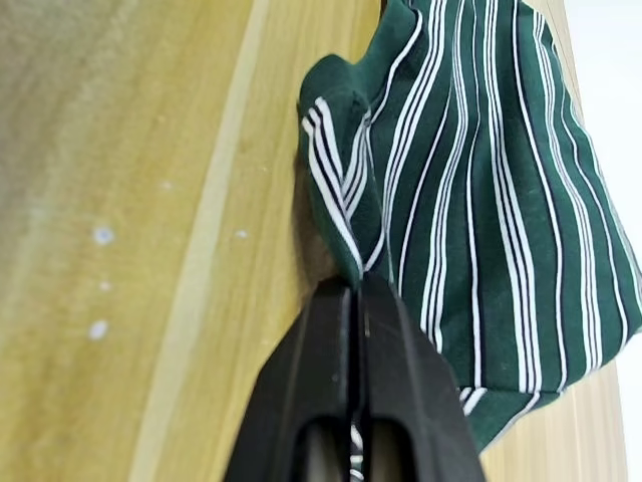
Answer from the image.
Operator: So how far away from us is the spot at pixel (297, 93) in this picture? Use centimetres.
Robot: 12.0
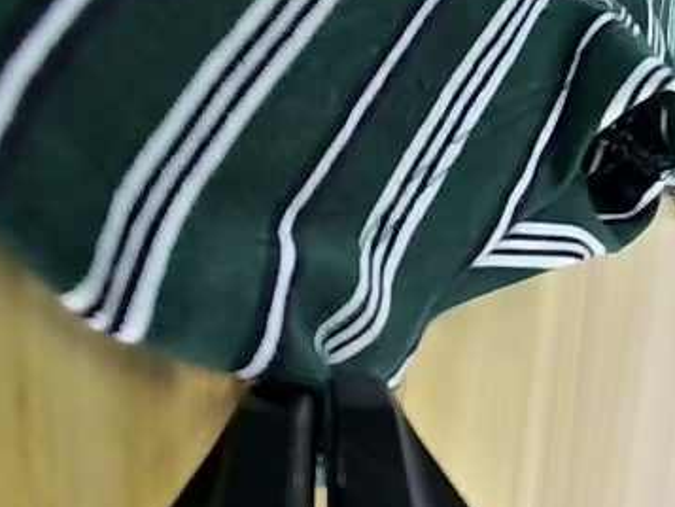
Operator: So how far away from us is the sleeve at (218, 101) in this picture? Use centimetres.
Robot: 9.3
